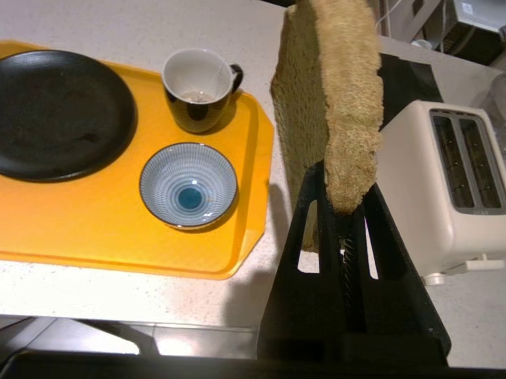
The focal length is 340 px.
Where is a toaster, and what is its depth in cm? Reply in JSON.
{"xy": [444, 185], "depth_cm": 38.7}
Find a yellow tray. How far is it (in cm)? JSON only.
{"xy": [74, 222], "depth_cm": 40.6}
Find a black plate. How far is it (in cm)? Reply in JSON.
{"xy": [50, 108], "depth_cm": 44.3}
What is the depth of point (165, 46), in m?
0.538
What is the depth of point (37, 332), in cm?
36.5
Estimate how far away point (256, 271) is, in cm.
44.1
